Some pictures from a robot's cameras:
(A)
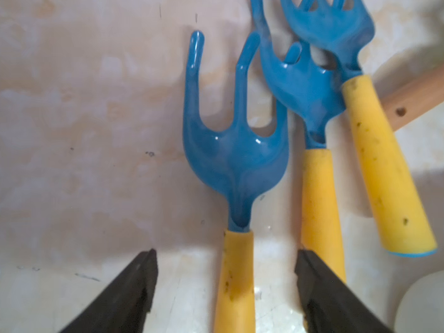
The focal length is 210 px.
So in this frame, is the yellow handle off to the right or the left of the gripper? right
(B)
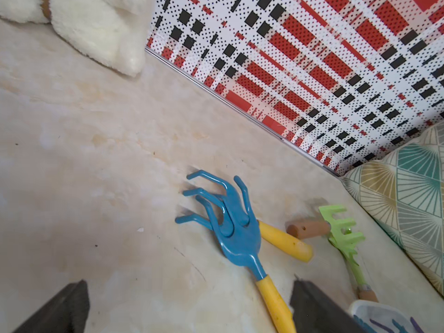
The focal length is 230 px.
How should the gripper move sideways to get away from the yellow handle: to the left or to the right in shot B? left
